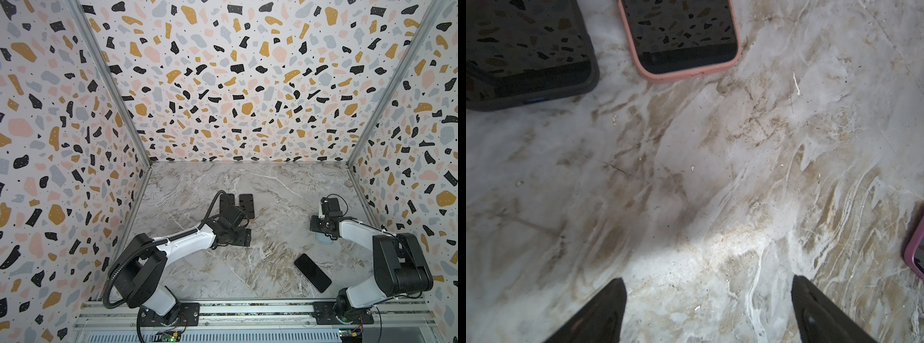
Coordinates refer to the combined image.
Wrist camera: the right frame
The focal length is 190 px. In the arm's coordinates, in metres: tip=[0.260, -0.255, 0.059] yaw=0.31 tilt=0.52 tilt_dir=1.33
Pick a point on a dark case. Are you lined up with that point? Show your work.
Dark case: at (513, 53)
Where the gripper would land: (687, 251)
Offset right in the image ≈ -0.095 m
Offset up in the image ≈ 0.114 m
Image right, in the arm's axes = (cos(yaw), sin(yaw)) = (cos(0.31), sin(0.31)) = (0.952, 0.305)
Image up, in the arm's axes = (-sin(yaw), cos(yaw)) = (-0.305, 0.952)
Move = offset right × image right + offset up × image up = -0.095 × (0.952, 0.305) + 0.114 × (-0.305, 0.952) = (-0.125, 0.080) m
Target = tip + move = (0.260, -0.255) + (-0.125, 0.080) = (0.135, -0.175) m
Distance to move = √((-0.125)² + 0.080²) = 0.148 m
Lined up (within 0.02 m)? 0.148 ≥ 0.02, so no
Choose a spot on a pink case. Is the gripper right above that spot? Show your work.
Pink case: at (682, 36)
Where the gripper would land: (687, 251)
Offset right in the image ≈ -0.005 m
Offset up in the image ≈ 0.137 m
Image right, in the arm's axes = (cos(yaw), sin(yaw)) = (cos(0.31), sin(0.31)) = (0.952, 0.305)
Image up, in the arm's axes = (-sin(yaw), cos(yaw)) = (-0.305, 0.952)
Move = offset right × image right + offset up × image up = -0.005 × (0.952, 0.305) + 0.137 × (-0.305, 0.952) = (-0.047, 0.129) m
Target = tip + move = (0.260, -0.255) + (-0.047, 0.129) = (0.213, -0.126) m
Distance to move = √((-0.047)² + 0.129²) = 0.137 m
Lined up (within 0.02 m)? 0.137 ≥ 0.02, so no
